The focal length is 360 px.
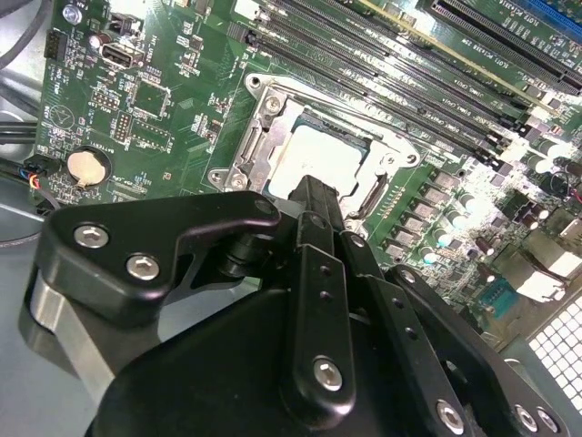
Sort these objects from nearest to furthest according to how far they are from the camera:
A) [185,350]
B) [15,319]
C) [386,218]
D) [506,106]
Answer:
[185,350]
[15,319]
[506,106]
[386,218]

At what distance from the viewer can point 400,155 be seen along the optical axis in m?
0.197

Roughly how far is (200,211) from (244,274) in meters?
0.027

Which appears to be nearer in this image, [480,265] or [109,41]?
[109,41]

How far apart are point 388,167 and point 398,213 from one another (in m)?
0.035

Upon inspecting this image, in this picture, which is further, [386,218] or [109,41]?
[386,218]

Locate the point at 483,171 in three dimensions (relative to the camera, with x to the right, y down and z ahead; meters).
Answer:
(0.112, -0.026, 0.207)

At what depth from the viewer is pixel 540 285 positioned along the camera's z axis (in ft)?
0.690

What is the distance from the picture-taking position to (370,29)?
0.169 m

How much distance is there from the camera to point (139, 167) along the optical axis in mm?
203

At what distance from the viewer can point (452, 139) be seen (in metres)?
0.196

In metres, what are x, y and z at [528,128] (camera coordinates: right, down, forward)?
(0.118, -0.043, 0.176)

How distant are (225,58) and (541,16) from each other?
0.498 ft

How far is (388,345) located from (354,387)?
0.80 inches

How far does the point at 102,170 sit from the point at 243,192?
12.5 cm

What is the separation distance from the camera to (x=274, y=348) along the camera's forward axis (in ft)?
0.236

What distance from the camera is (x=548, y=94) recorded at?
18.4 centimetres

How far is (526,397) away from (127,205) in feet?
0.340

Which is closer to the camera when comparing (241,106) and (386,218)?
(241,106)

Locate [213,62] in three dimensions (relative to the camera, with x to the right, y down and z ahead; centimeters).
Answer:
(-3.8, -7.6, 17.7)

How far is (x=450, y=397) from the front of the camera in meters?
0.070

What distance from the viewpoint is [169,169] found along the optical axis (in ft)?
0.669

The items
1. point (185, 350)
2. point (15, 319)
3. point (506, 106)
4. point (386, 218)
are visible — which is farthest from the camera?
point (386, 218)
